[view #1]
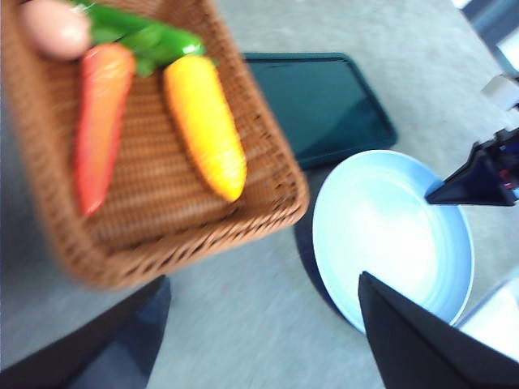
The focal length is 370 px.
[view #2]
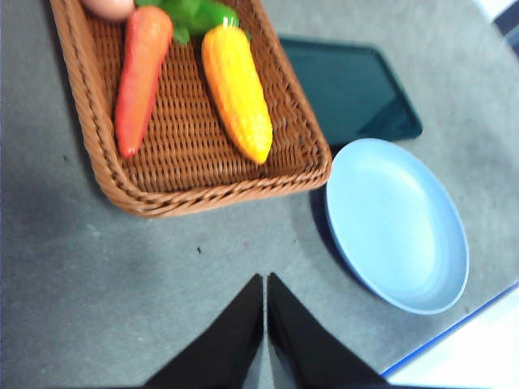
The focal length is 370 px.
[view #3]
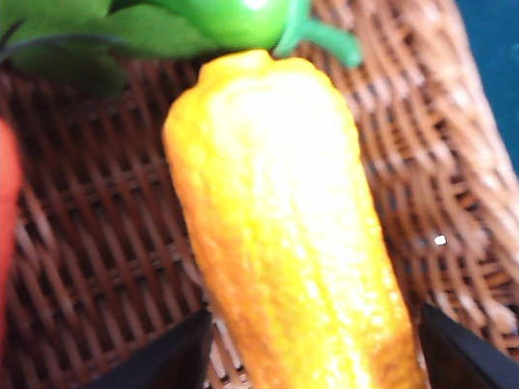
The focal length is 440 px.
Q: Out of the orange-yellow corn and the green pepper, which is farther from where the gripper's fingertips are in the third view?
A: the green pepper
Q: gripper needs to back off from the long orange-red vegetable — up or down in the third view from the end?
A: down
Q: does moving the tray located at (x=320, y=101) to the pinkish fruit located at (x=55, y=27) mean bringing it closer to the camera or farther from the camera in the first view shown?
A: closer
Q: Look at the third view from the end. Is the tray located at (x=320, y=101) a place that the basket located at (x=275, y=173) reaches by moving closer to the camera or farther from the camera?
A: farther
